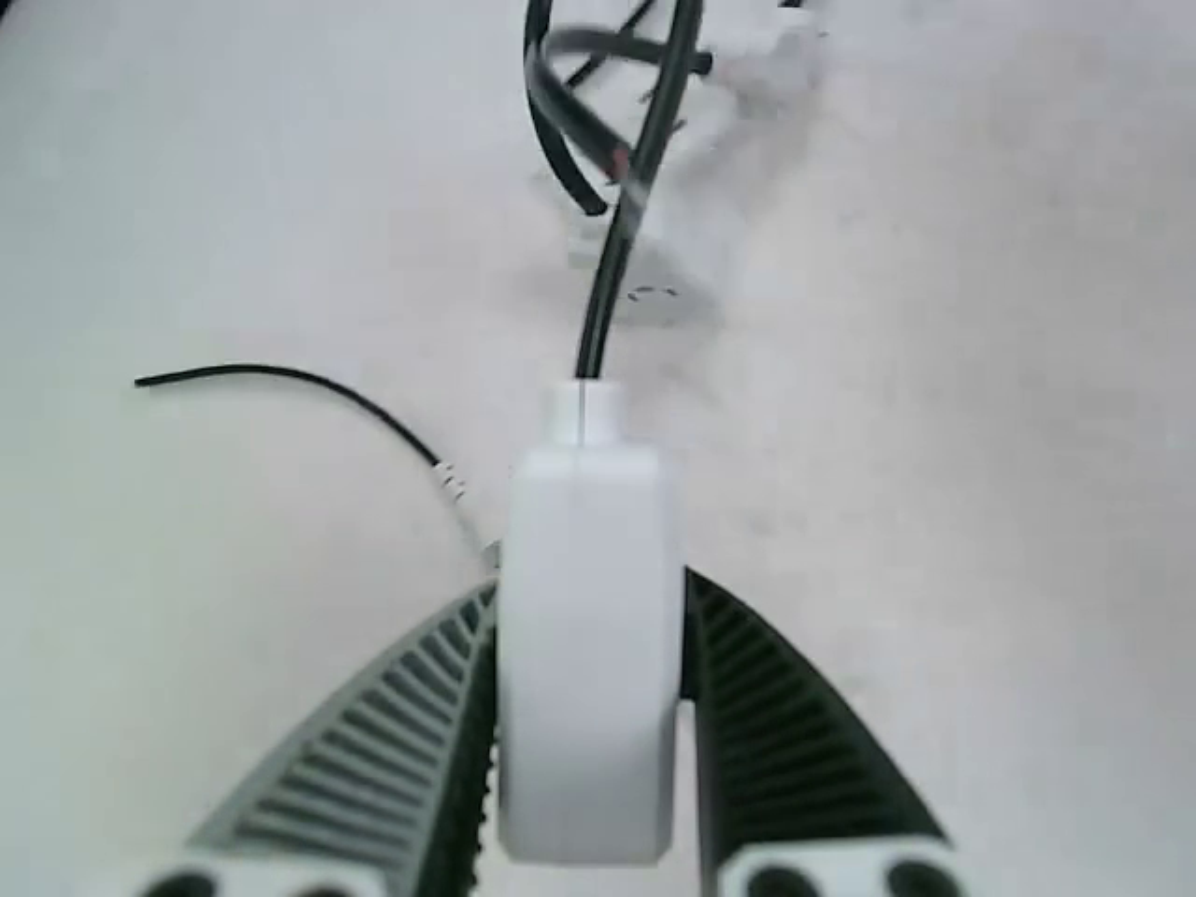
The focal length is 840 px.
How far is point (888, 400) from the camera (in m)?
0.24
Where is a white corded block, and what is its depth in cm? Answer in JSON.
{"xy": [591, 587], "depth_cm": 10.9}
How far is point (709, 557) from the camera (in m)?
0.26
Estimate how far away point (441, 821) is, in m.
0.08
